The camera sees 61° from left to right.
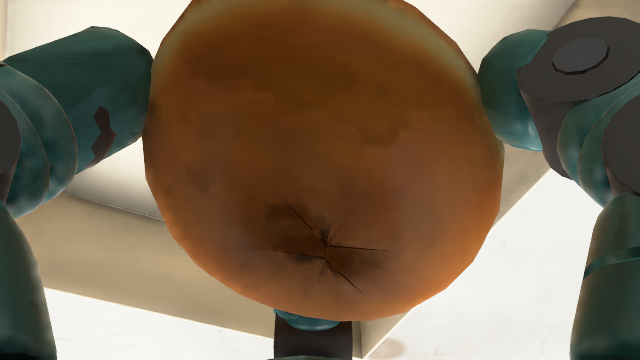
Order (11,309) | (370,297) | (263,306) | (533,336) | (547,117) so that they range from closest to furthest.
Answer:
(11,309) < (547,117) < (370,297) < (263,306) < (533,336)

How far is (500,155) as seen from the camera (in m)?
0.111

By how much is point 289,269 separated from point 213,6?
0.166 ft

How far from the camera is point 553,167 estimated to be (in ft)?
0.340

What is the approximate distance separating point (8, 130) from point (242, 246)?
0.147ft

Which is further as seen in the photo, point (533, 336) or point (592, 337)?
point (533, 336)

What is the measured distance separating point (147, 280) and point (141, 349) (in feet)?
0.525

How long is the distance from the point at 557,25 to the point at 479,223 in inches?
5.74

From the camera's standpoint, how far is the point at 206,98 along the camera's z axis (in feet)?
0.301

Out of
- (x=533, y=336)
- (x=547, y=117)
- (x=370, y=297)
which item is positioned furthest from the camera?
(x=533, y=336)

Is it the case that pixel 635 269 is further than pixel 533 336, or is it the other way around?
pixel 533 336

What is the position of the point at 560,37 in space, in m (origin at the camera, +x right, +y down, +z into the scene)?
(0.042, -0.025, 0.096)

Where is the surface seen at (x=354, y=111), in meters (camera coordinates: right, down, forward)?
(0.006, -0.011, 0.089)

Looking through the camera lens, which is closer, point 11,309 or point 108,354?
point 11,309

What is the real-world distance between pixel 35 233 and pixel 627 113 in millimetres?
268

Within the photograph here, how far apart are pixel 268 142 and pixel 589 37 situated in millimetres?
57

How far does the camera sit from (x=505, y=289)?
35.5cm

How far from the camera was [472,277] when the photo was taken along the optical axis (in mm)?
346

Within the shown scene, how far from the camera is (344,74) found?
0.289ft

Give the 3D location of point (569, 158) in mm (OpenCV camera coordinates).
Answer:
(40, -3, 88)

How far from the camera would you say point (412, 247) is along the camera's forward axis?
0.355 ft

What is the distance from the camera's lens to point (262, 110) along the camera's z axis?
90 millimetres

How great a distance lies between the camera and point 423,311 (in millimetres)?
373
